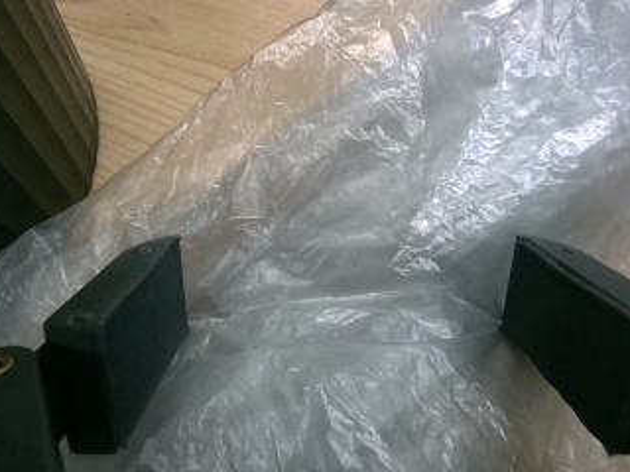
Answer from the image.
### Judging from the image, how far is pixel (503, 221) from the bag at (367, 197)?
a) 1.6 centimeters
b) 5.8 centimeters
c) 3.1 centimeters
d) 0.9 centimeters
c)

### If I'm looking through this camera, how far away is pixel (467, 158)?
a) 19.5 centimeters
b) 10.2 centimeters
b)

### How much more distant than pixel (60, 272) is pixel (227, 58)?
a) 2.8 centimeters
b) 1.4 centimeters
c) 5.5 centimeters
d) 0.7 centimeters
c)

### Is the bag at (367, 197) more distant from the camera than 20 centimeters?
a) No
b) Yes
a)

